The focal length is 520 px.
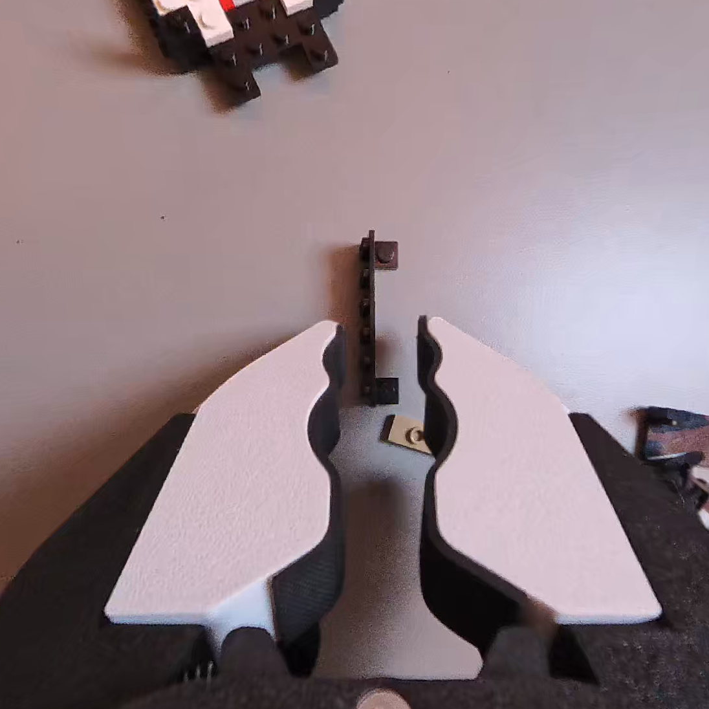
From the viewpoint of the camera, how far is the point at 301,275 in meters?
0.155

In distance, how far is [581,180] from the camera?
162mm

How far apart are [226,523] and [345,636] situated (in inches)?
3.86

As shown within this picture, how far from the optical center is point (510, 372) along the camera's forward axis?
104 millimetres

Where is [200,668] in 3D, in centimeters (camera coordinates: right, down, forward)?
(-1.8, 3.8, 6.3)

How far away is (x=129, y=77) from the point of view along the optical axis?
153mm

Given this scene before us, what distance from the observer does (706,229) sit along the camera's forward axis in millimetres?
165

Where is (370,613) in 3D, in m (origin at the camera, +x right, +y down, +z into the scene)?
(0.006, 0.077, 0.153)

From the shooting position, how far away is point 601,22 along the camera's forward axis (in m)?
0.165

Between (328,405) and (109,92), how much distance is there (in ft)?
0.382

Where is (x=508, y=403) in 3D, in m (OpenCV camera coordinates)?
(0.029, 0.009, 0.096)

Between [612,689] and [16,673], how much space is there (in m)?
0.065

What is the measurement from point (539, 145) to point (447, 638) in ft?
0.507

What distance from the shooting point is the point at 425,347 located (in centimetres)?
12.1

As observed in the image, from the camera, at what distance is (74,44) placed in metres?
0.153

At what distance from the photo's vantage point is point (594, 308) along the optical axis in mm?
161
